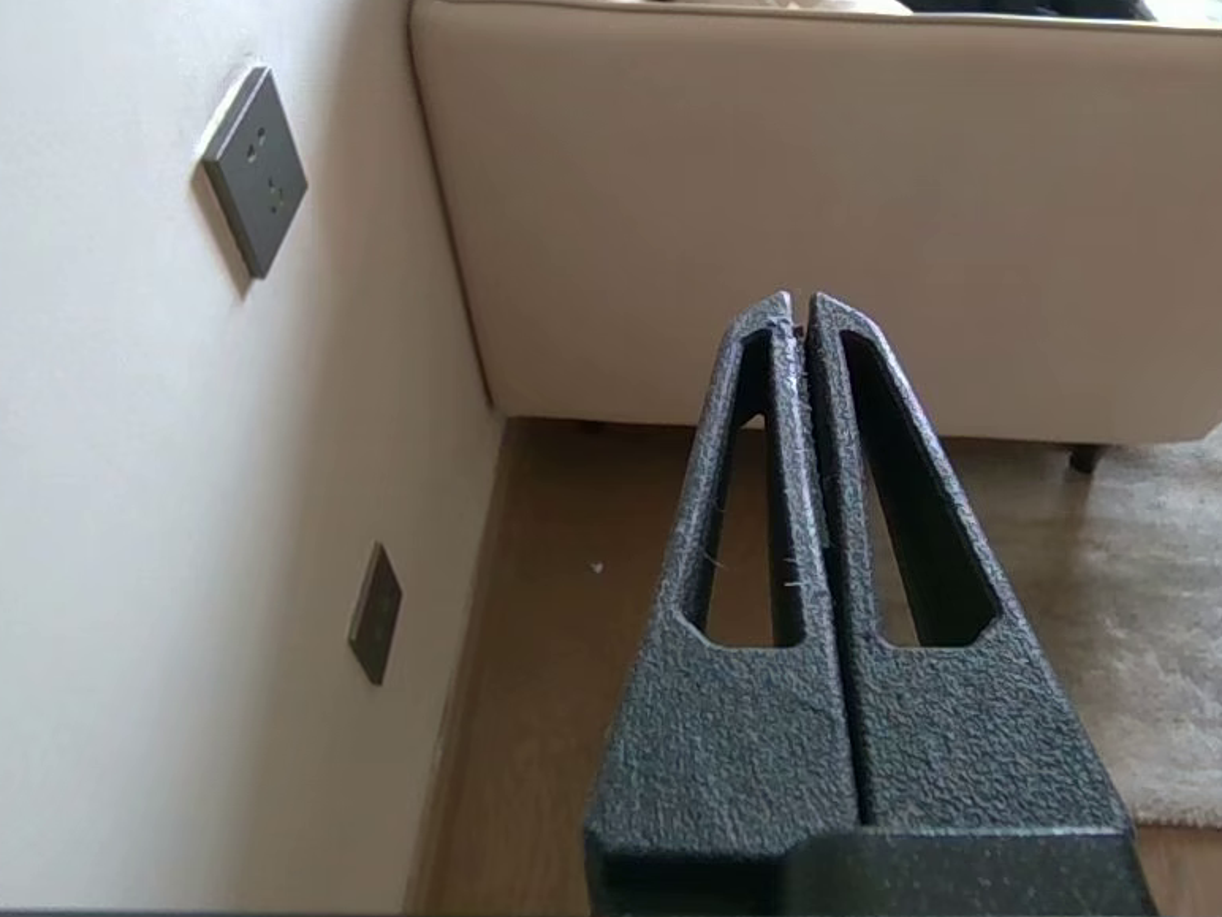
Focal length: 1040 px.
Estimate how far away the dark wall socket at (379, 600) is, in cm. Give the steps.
Physical span ≈ 8.5 cm
Endpoints: (362, 668), (389, 562)
Span in pixels = √((389 - 362)² + (668 - 562)²) = 109 px
Distance = focal length · physical span / span in pixels = 1040 · 8.5 / 109 = 81.1 cm
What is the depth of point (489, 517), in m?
1.21
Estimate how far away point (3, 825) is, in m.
0.38
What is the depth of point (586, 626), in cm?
119.6
